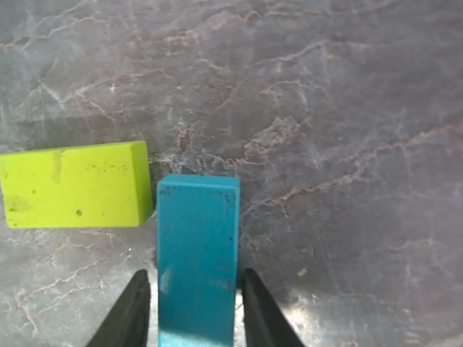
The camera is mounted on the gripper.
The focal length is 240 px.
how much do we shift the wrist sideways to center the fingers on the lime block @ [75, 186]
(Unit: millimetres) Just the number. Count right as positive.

-48

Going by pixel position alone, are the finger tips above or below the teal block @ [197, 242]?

below

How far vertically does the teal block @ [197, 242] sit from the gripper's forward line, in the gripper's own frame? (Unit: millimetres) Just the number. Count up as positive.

+25

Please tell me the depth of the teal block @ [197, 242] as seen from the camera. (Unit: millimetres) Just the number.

83

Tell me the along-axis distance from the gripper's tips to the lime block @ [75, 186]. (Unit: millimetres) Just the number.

14

